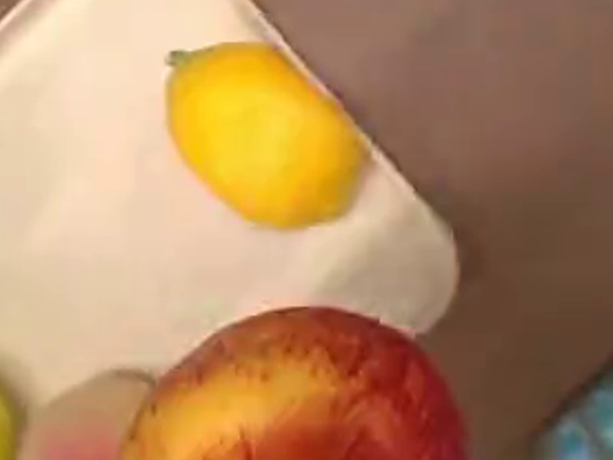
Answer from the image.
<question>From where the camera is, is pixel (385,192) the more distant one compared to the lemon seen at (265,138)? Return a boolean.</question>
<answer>True</answer>
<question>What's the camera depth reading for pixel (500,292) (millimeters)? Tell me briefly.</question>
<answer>Approximately 382 mm.</answer>
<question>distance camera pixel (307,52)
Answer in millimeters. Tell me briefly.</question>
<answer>375 mm or so.</answer>
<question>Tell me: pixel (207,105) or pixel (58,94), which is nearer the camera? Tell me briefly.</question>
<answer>Should be pixel (207,105).</answer>
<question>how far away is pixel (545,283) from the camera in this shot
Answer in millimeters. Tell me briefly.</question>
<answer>Roughly 379 mm from the viewpoint.</answer>
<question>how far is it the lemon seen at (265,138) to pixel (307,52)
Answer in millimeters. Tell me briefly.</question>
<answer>Roughly 70 mm in a straight line.</answer>
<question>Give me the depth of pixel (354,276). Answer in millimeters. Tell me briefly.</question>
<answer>384 mm or so.</answer>
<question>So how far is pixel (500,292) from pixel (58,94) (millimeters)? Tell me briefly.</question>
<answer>Looks like 215 mm.</answer>
